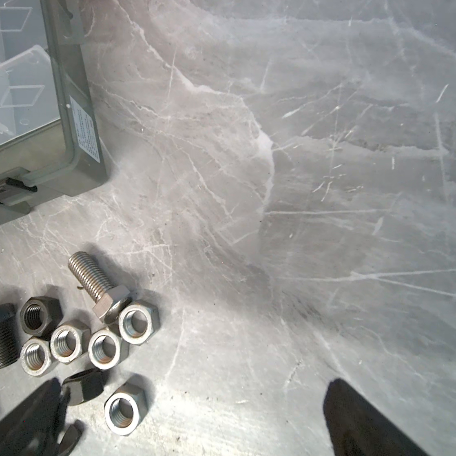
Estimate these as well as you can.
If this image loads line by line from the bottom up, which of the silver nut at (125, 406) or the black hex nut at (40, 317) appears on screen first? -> the silver nut
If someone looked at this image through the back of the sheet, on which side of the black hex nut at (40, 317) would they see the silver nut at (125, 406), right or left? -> left
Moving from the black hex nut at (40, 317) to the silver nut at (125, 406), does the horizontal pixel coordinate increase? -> yes
